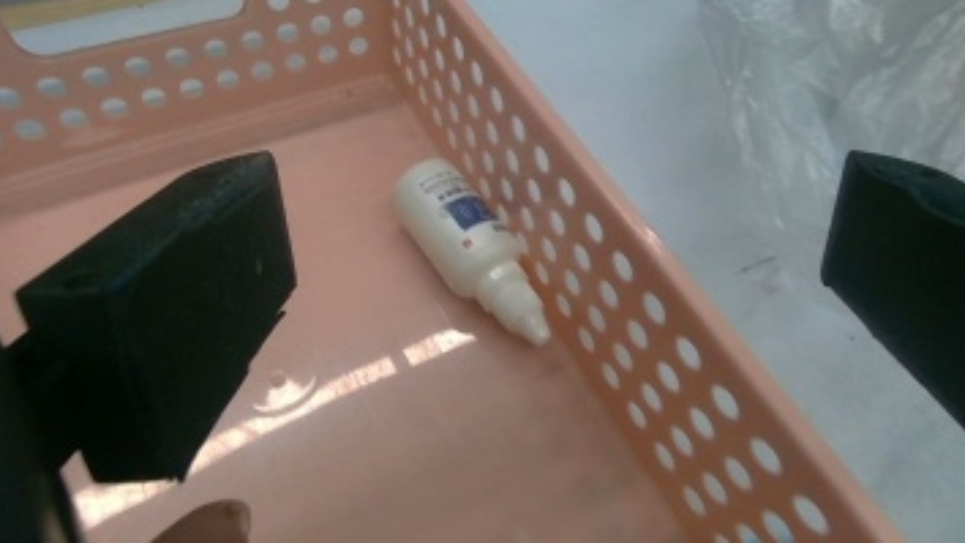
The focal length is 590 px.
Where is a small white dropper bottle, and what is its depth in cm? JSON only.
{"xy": [462, 236], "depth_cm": 21.4}
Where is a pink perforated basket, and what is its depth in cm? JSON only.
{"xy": [415, 429], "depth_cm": 20.1}
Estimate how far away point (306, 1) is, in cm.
25.1
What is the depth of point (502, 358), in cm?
21.9
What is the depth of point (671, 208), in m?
0.27
